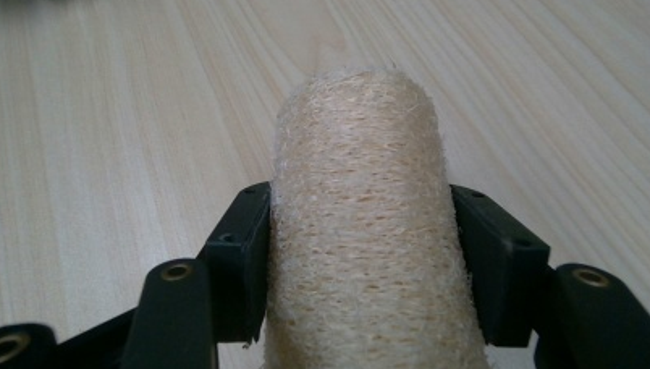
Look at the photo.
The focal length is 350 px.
Which has the larger depth value, the surface at (372, 212) or the surface at (241, 152)?
=> surface at (241, 152)
Estimate the camera's range to the surface at (254, 266). Measure in inches. Round it. Just the number.
=> 3
Distance to the surface at (484, 52) exceeds distance to the surface at (485, 178) by how much in inches? Round it. Just the number.
=> 1
In this picture, how far from the camera is the surface at (31, 206) in inches? Round it. Just the number.
=> 6
How far is the surface at (269, 238) from me, looking through this camera in inches? Round it. Just the number.
=> 3
